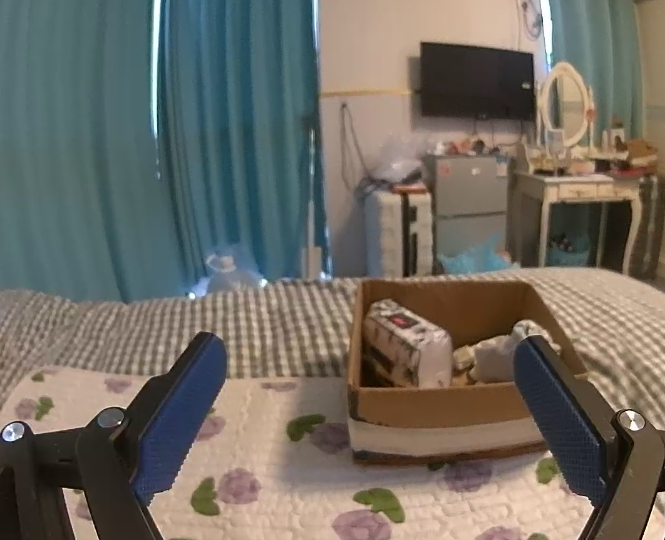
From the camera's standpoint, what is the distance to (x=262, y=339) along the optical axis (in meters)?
0.538

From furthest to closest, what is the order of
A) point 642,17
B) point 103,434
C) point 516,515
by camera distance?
point 642,17, point 516,515, point 103,434

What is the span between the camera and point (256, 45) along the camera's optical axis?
1.855 metres

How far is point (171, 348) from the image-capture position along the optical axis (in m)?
0.522

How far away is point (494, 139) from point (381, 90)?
28.35 inches

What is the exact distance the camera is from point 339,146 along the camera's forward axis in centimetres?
204.8

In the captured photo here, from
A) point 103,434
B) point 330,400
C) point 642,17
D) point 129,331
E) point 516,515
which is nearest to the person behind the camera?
point 103,434

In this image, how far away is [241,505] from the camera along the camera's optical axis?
29.9cm

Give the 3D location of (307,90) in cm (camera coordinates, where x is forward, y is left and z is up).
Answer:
(199.6, 15.6, 99.7)

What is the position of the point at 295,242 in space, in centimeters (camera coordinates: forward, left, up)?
(224.6, 21.8, 15.8)

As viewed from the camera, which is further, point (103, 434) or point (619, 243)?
point (619, 243)

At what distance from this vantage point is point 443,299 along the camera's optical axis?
1.485ft

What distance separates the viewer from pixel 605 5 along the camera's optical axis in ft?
5.259

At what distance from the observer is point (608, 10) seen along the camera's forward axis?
5.298ft

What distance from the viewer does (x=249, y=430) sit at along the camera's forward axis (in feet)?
1.266

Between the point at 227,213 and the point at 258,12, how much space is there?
3.876ft

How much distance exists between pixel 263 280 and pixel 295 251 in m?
0.258

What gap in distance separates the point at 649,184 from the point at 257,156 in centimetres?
232.9

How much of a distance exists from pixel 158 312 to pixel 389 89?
1800mm

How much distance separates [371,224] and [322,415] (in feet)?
5.237

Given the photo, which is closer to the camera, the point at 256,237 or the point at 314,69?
the point at 314,69

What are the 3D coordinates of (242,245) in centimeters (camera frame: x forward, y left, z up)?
(220.3, 52.2, 13.5)
